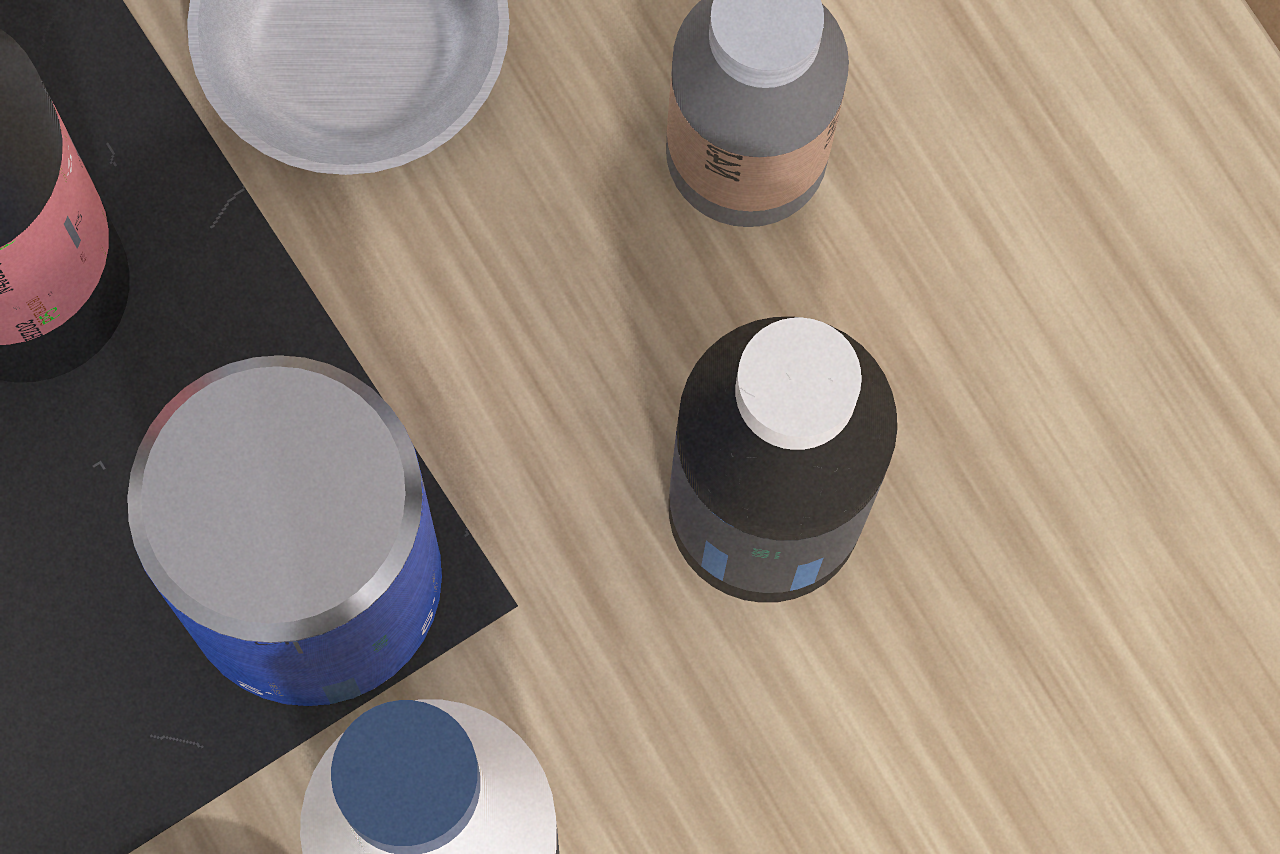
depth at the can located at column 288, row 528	743 millimetres
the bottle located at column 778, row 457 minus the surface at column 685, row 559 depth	-118 millimetres
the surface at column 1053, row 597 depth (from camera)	855 millimetres
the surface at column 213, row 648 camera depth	778 millimetres
